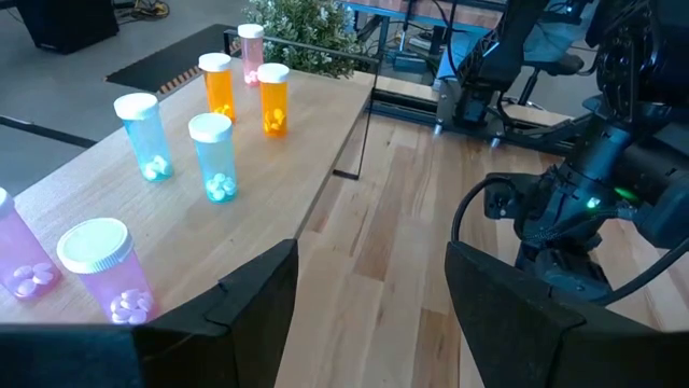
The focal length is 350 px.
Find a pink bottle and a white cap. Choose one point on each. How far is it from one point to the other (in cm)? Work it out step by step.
Pink bottle: pixel (250, 31), depth ≈ 37.3 cm
White cap: pixel (97, 244), depth ≈ 14.9 cm
Difference in the image plane ≈ 19.8 cm
Depth difference = 37.3 - 14.9 = 22.4 cm
Straight-line distance = sqrt(difference in the image plane^2 + depth difference^2) = sqrt(19.8^2 + 22.4^2) = 29.9 cm
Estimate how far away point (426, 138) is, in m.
0.64
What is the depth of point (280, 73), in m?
0.30
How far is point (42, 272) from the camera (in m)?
0.19
